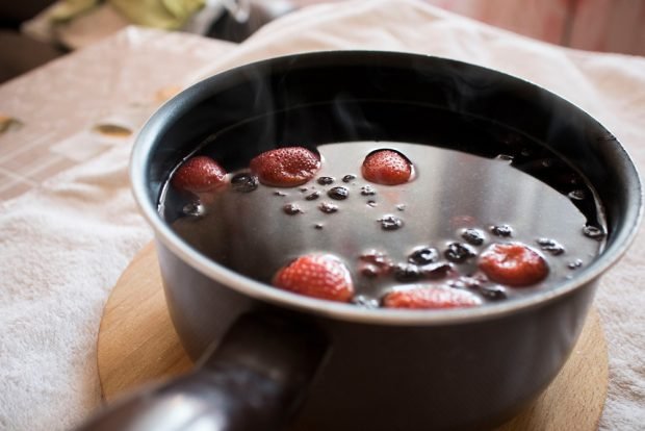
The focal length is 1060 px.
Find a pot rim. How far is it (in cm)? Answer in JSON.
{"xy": [351, 308], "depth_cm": 33.8}
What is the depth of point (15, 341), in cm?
45.9
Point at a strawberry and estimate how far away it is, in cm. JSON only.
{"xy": [431, 298], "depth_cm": 38.2}
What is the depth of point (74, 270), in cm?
50.1
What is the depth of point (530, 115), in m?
0.480
